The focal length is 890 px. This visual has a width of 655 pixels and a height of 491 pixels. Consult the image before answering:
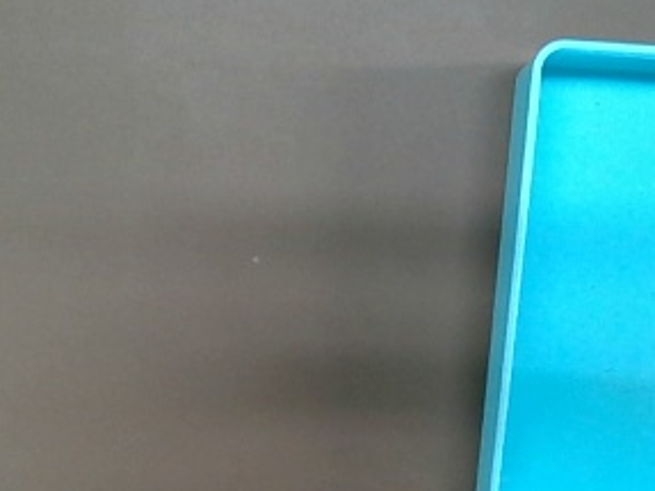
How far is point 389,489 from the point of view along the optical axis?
0.576m

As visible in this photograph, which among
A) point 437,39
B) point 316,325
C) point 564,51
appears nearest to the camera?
point 564,51

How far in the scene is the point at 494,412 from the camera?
0.487 m

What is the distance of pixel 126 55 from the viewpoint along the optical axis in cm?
53.1

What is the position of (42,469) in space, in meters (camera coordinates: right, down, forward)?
(-0.191, 0.150, 0.584)

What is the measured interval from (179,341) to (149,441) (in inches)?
2.88

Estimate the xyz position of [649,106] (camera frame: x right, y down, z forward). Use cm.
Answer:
(18.9, -8.1, 52.1)

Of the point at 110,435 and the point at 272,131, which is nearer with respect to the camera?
the point at 272,131

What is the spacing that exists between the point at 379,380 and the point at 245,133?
0.176 meters

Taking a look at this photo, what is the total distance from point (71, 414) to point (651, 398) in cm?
37.5

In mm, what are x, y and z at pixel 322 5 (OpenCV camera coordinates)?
(-3, -139, 521)

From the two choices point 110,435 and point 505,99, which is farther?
point 110,435

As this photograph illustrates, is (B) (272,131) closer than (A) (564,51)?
No

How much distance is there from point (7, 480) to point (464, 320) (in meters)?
0.323

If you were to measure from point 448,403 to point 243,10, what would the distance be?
273mm

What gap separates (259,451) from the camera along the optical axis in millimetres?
575

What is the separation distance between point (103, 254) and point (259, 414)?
0.142 meters

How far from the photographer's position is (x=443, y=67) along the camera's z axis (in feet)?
1.720

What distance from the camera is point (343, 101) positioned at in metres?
0.530

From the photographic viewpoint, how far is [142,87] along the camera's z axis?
53.4cm

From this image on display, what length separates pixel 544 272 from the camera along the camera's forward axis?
1.784ft

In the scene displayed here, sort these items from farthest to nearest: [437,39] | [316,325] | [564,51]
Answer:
[316,325] → [437,39] → [564,51]

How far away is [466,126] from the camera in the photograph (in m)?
0.530
